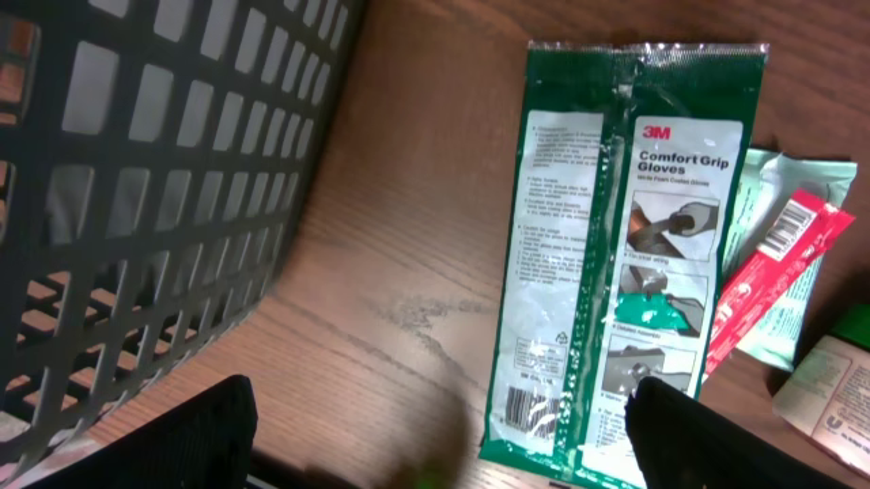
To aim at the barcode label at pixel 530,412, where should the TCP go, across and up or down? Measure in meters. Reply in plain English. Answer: You'd go 0.067 metres to the right and 0.174 metres down.
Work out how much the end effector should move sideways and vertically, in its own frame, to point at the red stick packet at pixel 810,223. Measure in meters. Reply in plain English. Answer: To center the red stick packet at pixel 810,223 on the tool axis, the gripper moves 0.211 metres to the right and 0.025 metres down.
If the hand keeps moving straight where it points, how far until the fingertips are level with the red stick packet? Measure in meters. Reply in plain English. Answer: About 0.157 metres, forward only.
